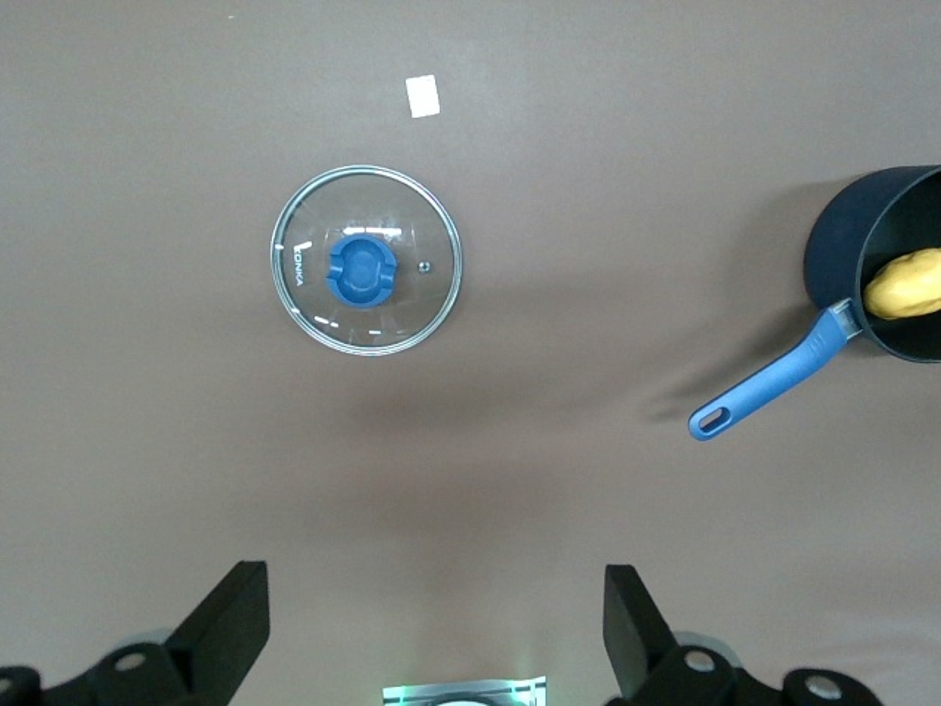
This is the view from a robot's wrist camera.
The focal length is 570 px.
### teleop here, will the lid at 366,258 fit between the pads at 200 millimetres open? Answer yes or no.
Yes

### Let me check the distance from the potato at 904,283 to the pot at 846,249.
Best guess: 57 millimetres.

